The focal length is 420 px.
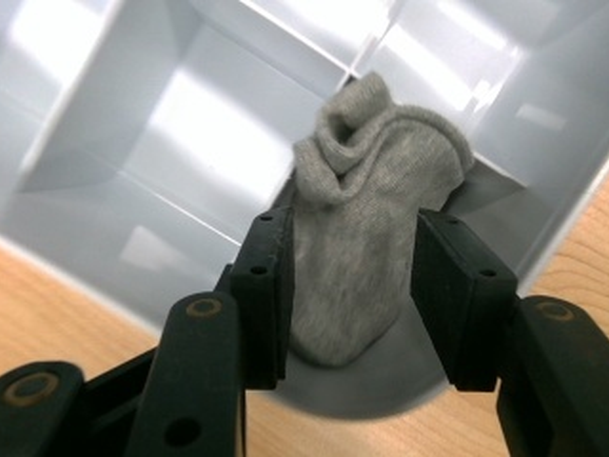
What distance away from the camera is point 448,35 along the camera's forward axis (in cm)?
16.0

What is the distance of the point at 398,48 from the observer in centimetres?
16.1

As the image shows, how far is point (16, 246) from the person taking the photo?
95 millimetres

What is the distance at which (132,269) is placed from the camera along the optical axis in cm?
11.6

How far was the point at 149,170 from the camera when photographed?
0.169 metres

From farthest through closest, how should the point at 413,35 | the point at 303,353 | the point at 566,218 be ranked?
the point at 413,35
the point at 303,353
the point at 566,218

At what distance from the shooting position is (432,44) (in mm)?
160

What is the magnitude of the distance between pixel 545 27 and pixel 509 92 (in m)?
0.029

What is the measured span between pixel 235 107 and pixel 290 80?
0.080ft

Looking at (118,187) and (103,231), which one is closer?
(103,231)

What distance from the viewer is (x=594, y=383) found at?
0.164 ft

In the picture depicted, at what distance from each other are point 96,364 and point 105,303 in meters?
0.108

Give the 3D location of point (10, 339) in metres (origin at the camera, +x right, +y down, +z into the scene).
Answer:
(-0.127, 0.048, 0.184)

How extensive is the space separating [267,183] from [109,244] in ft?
0.221

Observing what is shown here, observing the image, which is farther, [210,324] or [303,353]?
[303,353]

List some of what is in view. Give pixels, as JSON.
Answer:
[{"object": "grey sock", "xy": [366, 172]}]

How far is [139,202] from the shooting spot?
0.524ft

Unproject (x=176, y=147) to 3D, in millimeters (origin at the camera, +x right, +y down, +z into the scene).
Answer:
(-51, -32, 168)
